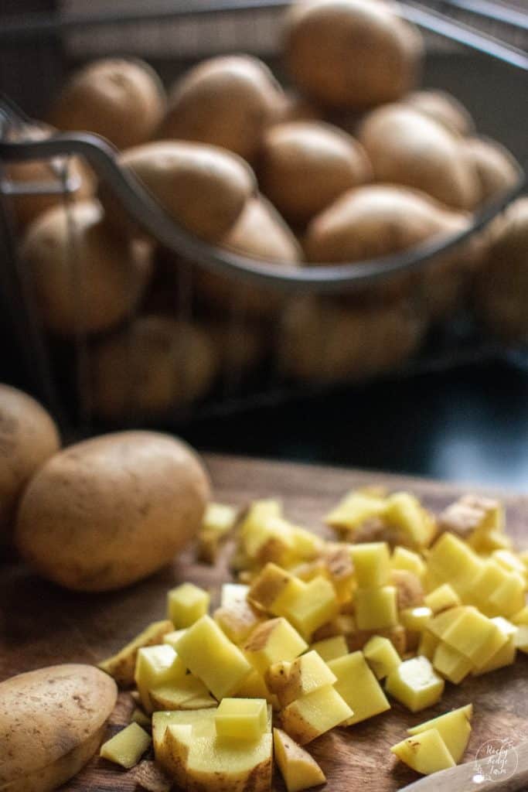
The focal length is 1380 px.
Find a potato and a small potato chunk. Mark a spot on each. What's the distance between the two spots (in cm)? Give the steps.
Potato: at (110, 509), depth ≈ 56.4 cm
Small potato chunk: at (127, 746), depth ≈ 50.4 cm
Difference across the image ≈ 8.2 cm
Depth difference = 56.4 - 50.4 = 6.0 cm
Total distance = sqrt(difference across the image^2 + depth difference^2) = sqrt(8.2^2 + 6.0^2) = 10.2 cm
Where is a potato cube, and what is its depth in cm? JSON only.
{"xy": [212, 657], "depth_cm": 51.7}
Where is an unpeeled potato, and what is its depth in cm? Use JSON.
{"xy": [83, 269], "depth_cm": 65.5}
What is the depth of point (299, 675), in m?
0.510
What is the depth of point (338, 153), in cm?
73.4
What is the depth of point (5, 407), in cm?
59.3
